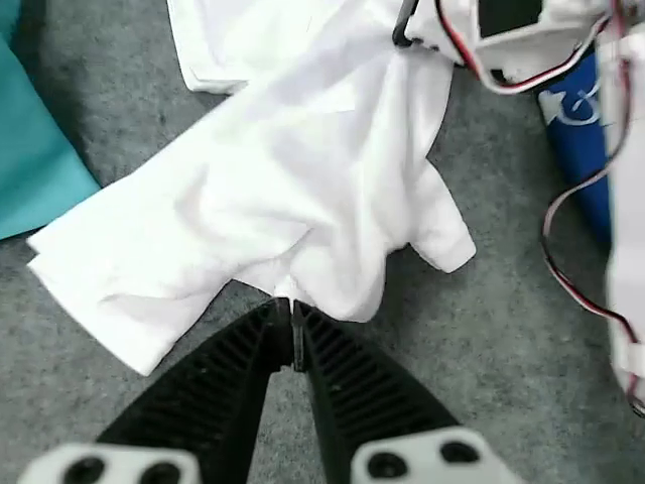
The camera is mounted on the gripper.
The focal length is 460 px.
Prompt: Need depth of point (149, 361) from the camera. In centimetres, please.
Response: Point (149, 361) sits about 22.2 cm away.

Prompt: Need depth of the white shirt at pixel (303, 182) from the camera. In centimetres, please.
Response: The white shirt at pixel (303, 182) sits about 21.7 cm away.

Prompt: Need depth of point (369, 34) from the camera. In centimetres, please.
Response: Point (369, 34) sits about 24.0 cm away.

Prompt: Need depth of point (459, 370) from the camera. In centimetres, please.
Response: Point (459, 370) sits about 25.1 cm away.

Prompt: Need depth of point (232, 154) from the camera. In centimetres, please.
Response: Point (232, 154) sits about 22.4 cm away.

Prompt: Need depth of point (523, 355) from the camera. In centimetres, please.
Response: Point (523, 355) sits about 25.9 cm away.

